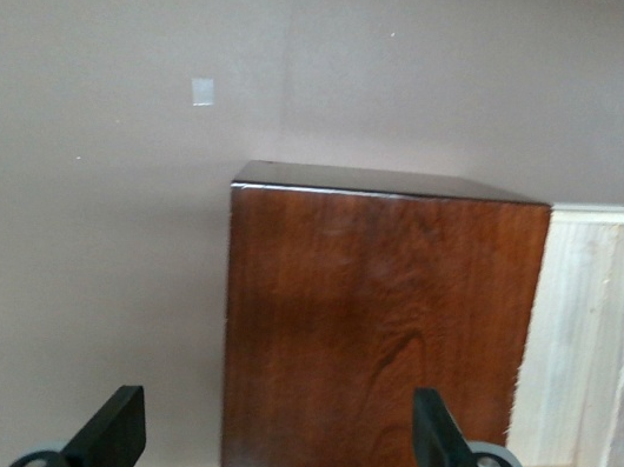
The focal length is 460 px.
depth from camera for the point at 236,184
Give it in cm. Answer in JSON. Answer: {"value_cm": 34.3}
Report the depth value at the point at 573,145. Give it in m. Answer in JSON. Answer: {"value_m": 0.568}
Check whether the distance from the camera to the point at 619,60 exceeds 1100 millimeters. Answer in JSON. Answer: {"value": false}
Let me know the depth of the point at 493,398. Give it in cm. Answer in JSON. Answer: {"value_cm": 39.9}
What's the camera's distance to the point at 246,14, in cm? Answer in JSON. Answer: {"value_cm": 50.5}
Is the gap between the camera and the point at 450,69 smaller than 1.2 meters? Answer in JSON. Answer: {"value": true}
